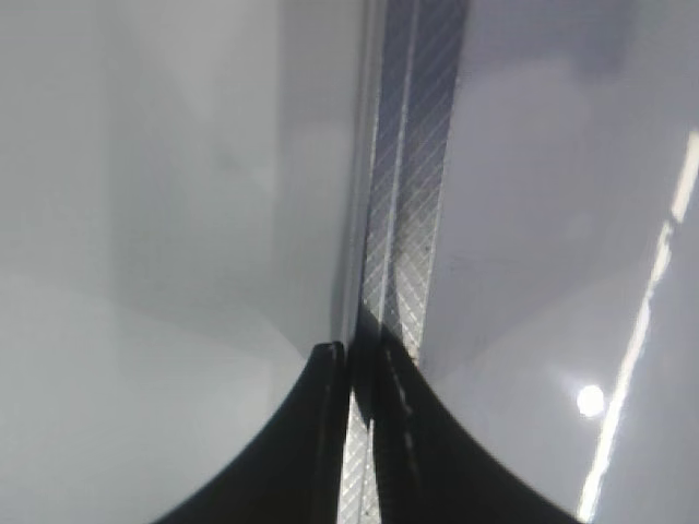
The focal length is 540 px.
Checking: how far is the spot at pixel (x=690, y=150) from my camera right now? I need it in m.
Its depth is about 0.12 m.
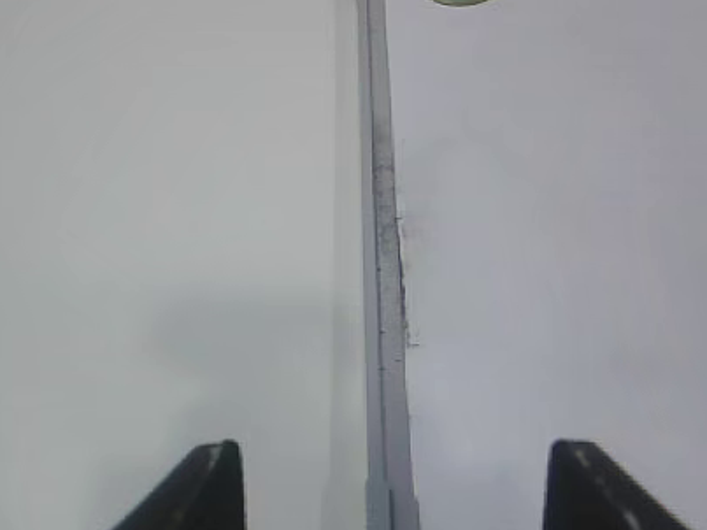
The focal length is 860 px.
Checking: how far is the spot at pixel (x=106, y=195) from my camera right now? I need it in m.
Its depth is about 0.48 m.
